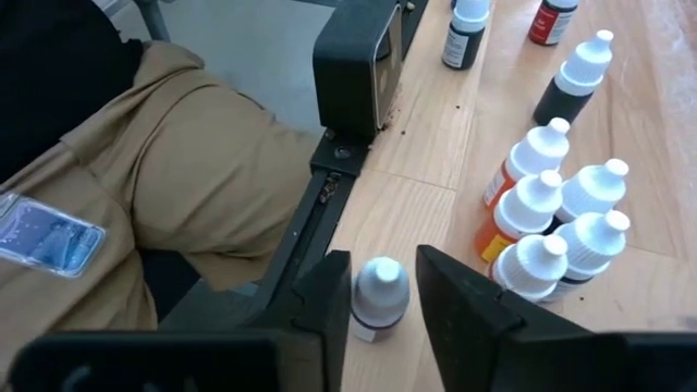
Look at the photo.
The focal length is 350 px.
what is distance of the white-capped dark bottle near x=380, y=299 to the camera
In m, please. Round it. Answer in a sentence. The white-capped dark bottle near x=380, y=299 is at a depth of 0.11 meters.
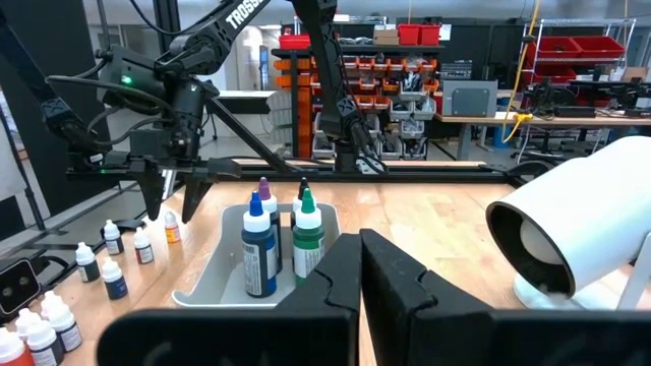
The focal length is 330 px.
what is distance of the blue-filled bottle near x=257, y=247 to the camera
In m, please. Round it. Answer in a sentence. The blue-filled bottle near x=257, y=247 is at a depth of 0.34 meters.
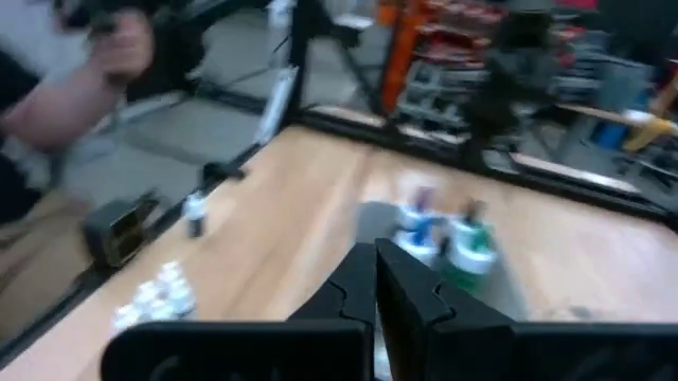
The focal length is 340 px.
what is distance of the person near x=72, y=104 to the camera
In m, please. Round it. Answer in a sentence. The person near x=72, y=104 is at a depth of 0.53 meters.
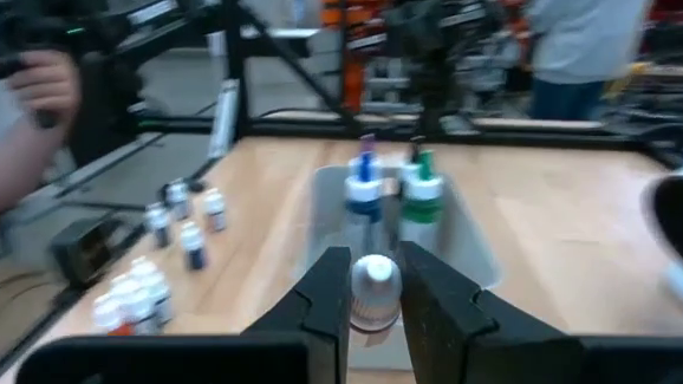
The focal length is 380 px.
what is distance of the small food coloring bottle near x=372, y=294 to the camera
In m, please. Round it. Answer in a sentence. The small food coloring bottle near x=372, y=294 is at a depth of 0.10 meters.
